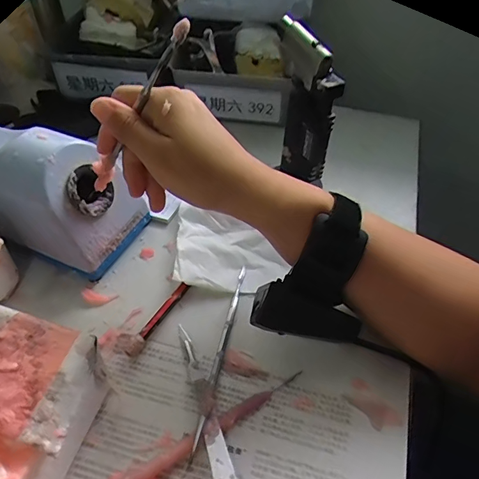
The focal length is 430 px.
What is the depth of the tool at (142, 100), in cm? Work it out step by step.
Opposite edges: (186, 17), (94, 188)
Real size across the line of sight ~ 12.7 cm
Size in the image = sqrt((186 - 94)**2 + (188 - 17)**2) = 194 px
Depth = focal length * real size / size in the image = 430 * 12.7 / 194 = 28.1 cm
